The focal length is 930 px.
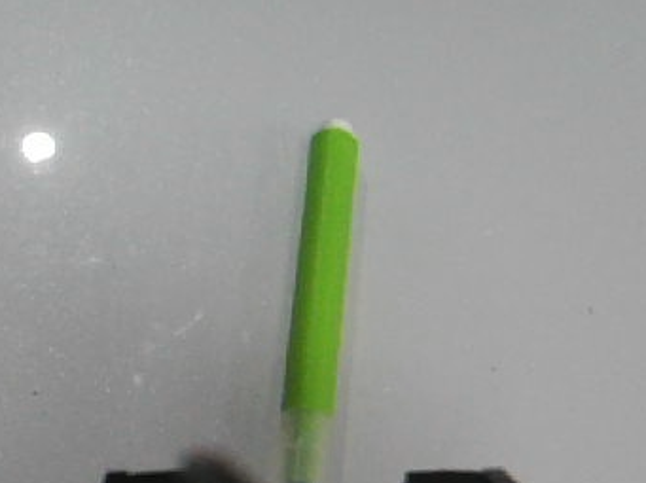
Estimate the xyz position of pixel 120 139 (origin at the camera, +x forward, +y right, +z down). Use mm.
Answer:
(308, -67, -34)

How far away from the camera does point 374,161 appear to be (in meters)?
0.312

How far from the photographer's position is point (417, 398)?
0.279 meters

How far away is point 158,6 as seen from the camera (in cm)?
33.1

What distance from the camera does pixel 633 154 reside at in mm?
320

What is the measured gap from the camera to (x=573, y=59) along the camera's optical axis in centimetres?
33.4

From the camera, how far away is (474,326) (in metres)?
0.290

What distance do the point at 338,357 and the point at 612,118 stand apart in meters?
0.129

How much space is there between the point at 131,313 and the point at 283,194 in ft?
0.206

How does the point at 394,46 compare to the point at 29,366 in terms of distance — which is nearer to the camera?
the point at 29,366

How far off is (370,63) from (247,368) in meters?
0.117

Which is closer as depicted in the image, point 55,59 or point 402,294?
point 402,294

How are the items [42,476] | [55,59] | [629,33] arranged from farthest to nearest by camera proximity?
[629,33] → [55,59] → [42,476]

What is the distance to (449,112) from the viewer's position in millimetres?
322

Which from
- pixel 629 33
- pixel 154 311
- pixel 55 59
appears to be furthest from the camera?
pixel 629 33

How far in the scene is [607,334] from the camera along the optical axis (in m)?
0.292

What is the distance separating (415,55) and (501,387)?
12.0 cm

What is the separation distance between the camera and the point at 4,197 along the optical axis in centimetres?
29.6

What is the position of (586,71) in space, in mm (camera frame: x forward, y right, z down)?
(332, 91, -59)

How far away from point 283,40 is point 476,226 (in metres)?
0.094

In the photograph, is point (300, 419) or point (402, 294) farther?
point (402, 294)

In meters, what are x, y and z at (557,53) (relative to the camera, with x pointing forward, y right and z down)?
(0.334, 0.082, -0.065)

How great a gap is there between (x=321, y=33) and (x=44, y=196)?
0.365 feet
